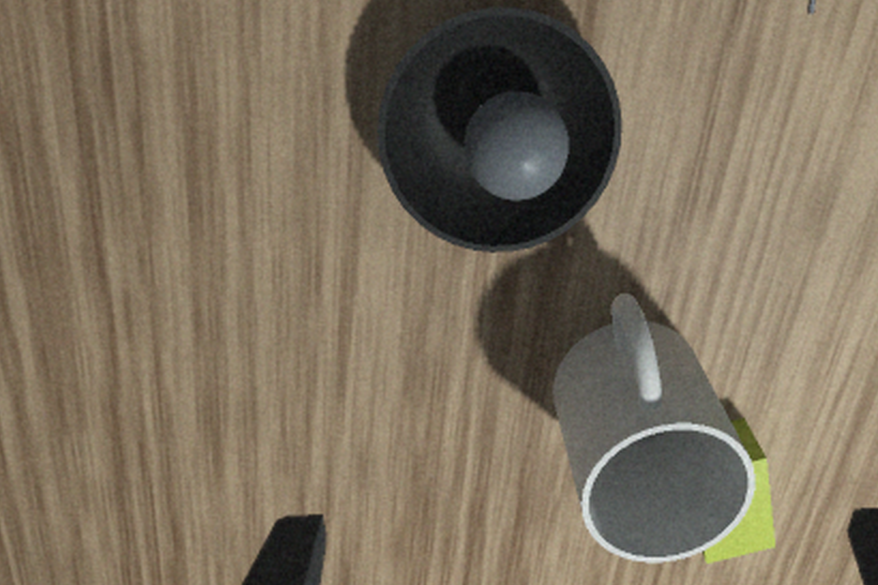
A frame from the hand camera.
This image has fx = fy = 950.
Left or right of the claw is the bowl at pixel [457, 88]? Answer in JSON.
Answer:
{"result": "left"}
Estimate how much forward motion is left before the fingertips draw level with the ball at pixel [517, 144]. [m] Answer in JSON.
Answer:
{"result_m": 0.273}
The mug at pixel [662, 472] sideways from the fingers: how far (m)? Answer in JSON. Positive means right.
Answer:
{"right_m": 0.073}
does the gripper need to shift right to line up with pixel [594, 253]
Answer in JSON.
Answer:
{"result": true}
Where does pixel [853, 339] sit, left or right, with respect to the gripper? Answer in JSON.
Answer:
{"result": "right"}
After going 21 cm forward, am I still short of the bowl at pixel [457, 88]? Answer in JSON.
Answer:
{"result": true}
